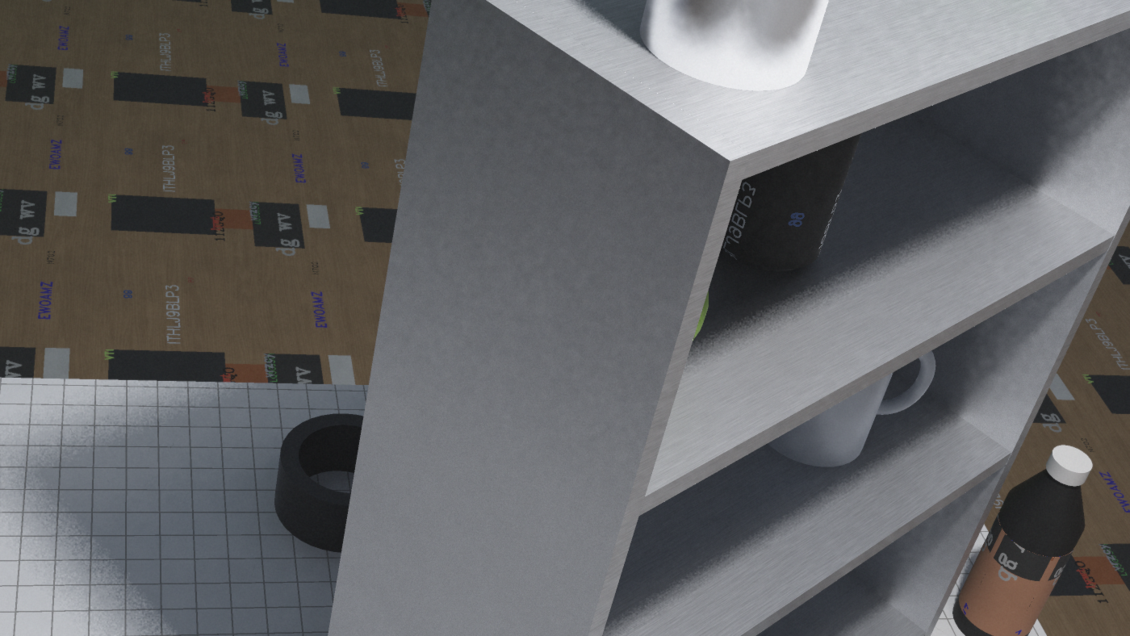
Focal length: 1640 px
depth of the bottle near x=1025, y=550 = 4 feet
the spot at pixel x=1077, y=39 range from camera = 3 feet
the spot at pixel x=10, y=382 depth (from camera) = 4 feet
